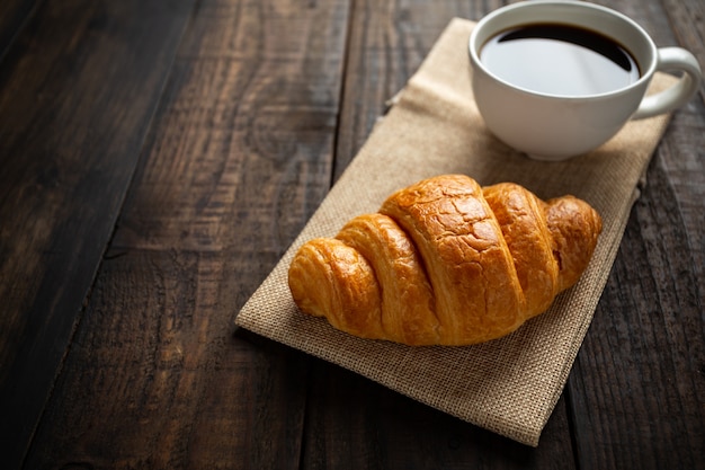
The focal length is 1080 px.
Q: quick check: the black coffee seen at [559, 60] or the croissant seen at [446, 263] closer to cam? Reply in plain English.
A: The croissant, I think.
Q: Say the depth of point [125, 221]. Reply in plain English.
A: 0.567 metres from the camera.
Q: I want to know how far point [134, 131] is from the camera. Reply in plain English.
A: The camera is 0.621 metres from point [134, 131].
